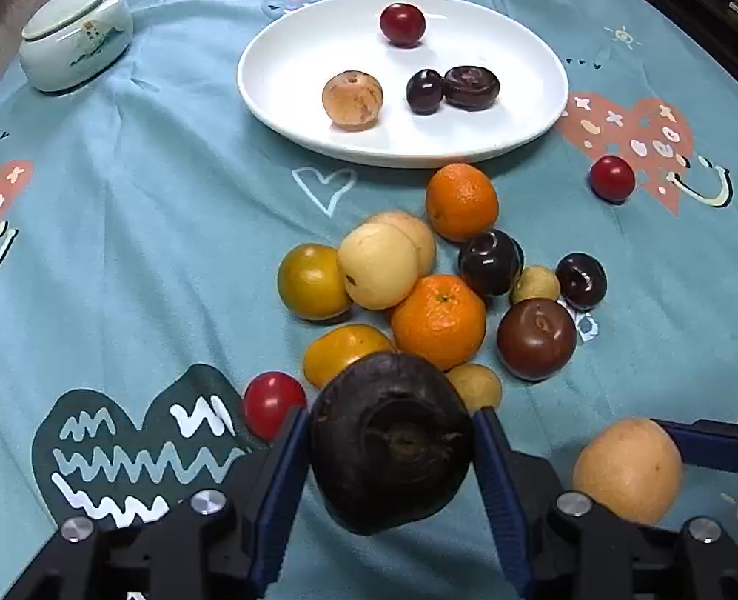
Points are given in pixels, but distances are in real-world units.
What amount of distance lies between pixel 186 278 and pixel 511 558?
22.9 cm

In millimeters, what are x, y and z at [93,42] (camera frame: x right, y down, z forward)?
(-279, -256, 340)

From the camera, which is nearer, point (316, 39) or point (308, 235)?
point (308, 235)

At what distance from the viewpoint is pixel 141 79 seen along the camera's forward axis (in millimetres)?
356

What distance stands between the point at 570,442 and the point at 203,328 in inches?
7.84

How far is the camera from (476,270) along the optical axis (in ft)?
0.67

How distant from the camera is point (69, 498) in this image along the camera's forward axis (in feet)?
0.59

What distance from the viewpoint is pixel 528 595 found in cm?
6.3

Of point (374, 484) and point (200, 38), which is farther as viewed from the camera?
point (200, 38)

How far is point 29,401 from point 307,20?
373mm

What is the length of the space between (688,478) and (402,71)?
0.35m

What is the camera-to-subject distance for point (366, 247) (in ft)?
0.64

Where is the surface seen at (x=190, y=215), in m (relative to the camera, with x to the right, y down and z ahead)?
(-0.115, -0.054, 0.274)

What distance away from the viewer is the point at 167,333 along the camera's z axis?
0.23 meters

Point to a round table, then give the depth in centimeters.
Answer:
(108, 244), 26.3 centimeters

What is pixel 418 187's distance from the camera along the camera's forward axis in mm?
282

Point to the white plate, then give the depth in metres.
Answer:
(285, 75), 0.333 metres

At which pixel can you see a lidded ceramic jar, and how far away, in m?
(76, 35), 0.324 m

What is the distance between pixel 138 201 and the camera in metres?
0.28

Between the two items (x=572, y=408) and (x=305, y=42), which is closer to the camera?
(x=572, y=408)
